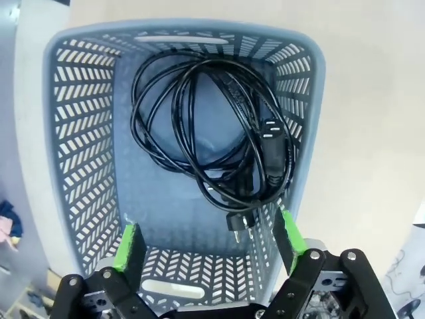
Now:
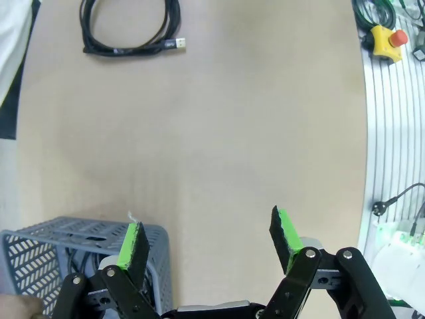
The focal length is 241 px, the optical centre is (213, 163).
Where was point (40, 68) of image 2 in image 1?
out of view
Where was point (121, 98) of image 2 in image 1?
out of view
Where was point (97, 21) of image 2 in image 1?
out of view
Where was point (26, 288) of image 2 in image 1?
[67, 140]
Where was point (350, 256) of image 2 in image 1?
on the gripper
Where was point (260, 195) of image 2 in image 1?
[374, 46]
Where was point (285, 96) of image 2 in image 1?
out of view
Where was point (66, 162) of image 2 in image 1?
out of view
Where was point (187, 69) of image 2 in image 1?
out of view
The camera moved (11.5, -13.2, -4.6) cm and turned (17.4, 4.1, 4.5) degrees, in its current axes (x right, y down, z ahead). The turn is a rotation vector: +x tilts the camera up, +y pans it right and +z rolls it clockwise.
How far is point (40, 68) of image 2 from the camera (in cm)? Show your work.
Same point in image 1: out of view, so can't triangulate
Estimated depth ≈ 32.0 cm
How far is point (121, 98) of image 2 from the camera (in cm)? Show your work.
Same point in image 1: out of view, so can't triangulate
Estimated depth ≈ 32.6 cm
